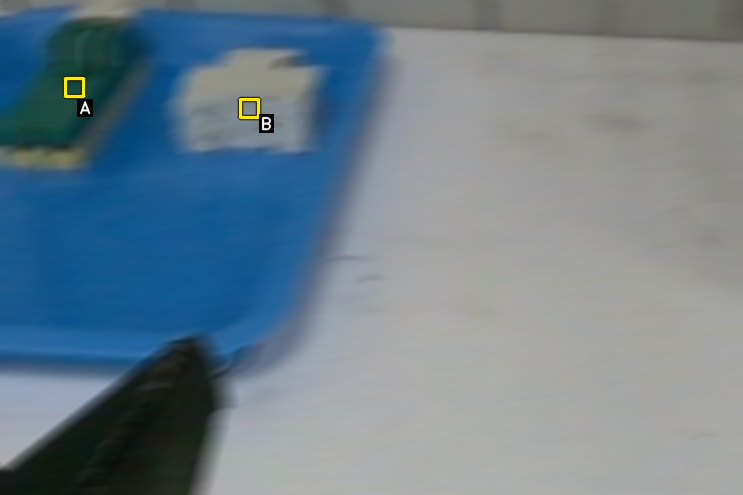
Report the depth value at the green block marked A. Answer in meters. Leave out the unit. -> 0.605
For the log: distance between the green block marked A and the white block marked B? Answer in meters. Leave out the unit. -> 0.109
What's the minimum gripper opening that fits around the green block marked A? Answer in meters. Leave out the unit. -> 0.056
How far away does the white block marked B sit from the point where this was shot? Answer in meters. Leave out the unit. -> 0.589
